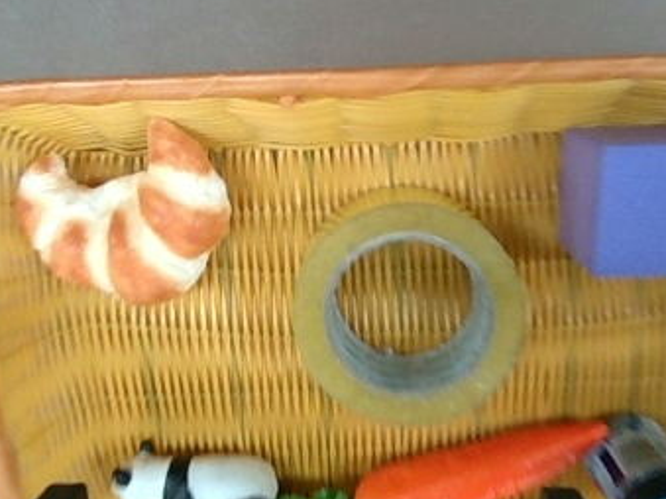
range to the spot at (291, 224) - 405 mm
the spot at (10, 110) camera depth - 344 mm
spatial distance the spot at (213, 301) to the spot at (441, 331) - 124 mm
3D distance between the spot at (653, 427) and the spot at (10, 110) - 361 mm
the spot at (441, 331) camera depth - 415 mm
